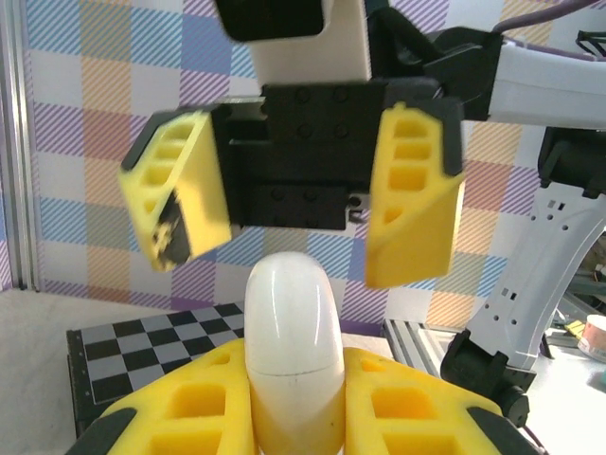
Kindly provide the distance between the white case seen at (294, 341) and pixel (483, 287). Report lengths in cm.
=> 77.6
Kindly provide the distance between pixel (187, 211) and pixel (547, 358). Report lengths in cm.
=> 79.4
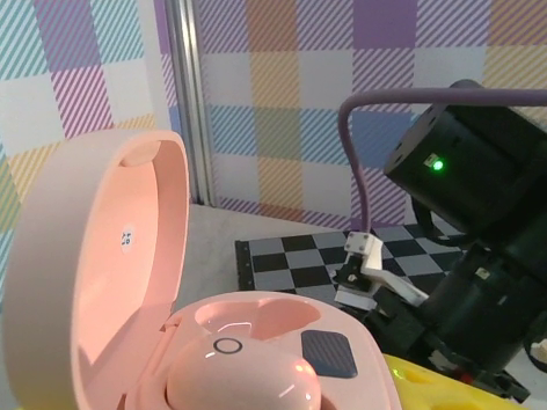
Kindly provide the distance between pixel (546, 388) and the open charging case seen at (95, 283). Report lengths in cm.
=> 42.5
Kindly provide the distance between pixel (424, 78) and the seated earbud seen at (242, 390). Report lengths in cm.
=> 63.8
